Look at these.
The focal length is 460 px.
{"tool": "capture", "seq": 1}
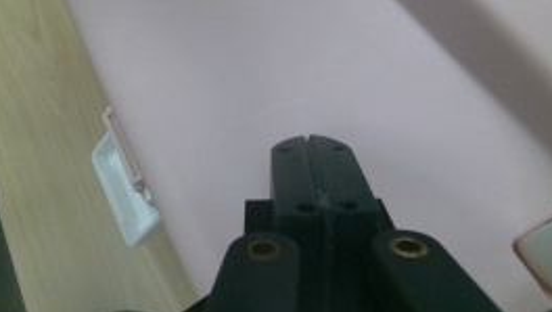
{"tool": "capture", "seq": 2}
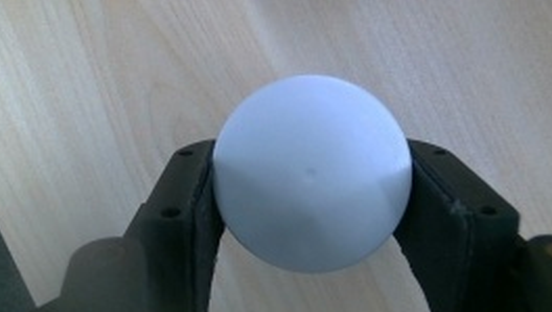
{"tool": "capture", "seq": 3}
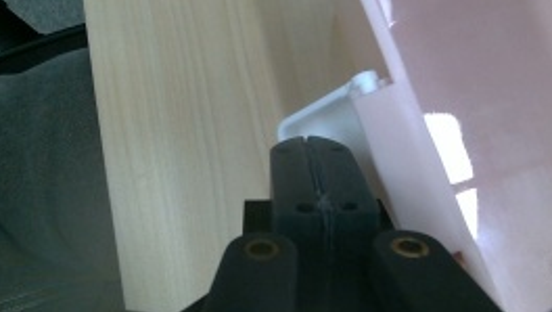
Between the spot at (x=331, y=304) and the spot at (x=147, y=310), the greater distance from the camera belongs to the spot at (x=147, y=310).
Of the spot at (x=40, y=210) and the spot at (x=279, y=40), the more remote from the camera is the spot at (x=40, y=210).
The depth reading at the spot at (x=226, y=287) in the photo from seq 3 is six centimetres.
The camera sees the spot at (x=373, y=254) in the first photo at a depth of seven centimetres.
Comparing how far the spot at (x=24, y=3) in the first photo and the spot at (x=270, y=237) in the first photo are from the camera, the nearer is the spot at (x=270, y=237) in the first photo.
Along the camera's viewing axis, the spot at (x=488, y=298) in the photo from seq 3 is six centimetres out.
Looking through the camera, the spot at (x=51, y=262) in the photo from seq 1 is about twenty-nine centimetres away.
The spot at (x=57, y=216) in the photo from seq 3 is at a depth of thirty-two centimetres.
